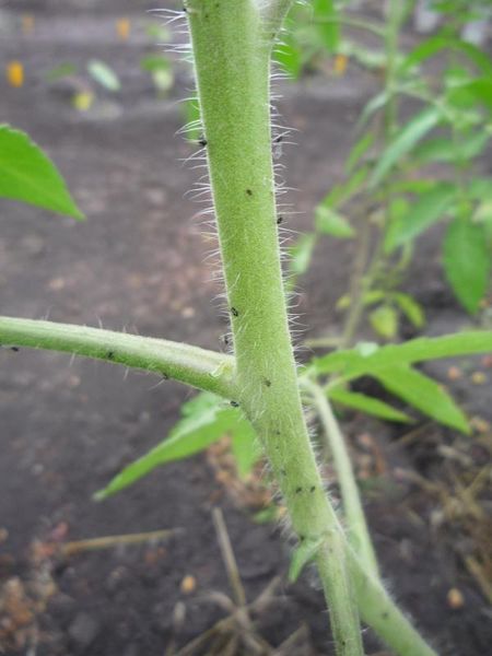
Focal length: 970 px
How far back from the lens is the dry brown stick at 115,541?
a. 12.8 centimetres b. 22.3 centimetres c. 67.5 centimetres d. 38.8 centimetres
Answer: c
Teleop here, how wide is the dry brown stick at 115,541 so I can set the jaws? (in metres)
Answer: 0.007 metres
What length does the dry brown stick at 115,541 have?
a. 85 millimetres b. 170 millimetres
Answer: a
